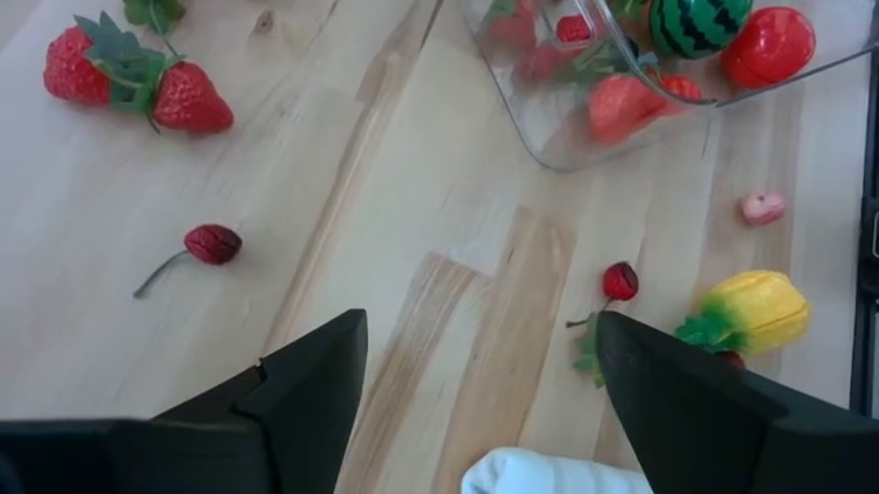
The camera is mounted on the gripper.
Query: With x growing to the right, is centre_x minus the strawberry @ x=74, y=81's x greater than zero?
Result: Yes.
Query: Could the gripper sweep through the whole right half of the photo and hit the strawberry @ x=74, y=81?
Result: No.
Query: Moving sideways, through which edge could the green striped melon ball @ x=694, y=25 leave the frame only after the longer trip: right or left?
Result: Left.
